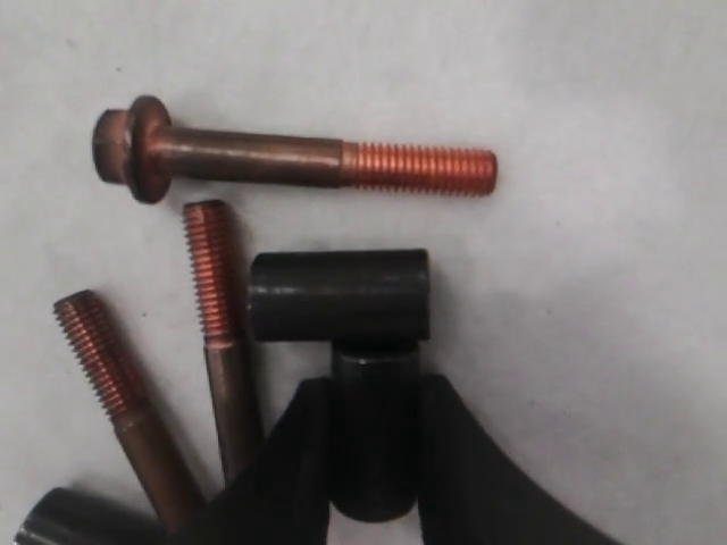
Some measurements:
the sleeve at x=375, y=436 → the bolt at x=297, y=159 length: 0.053 m
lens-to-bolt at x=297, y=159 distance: 0.105 m
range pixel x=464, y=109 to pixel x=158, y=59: 0.061 m
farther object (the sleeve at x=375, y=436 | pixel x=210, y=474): pixel x=210, y=474
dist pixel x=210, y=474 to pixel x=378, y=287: 0.067 m
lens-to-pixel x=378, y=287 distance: 0.097 m
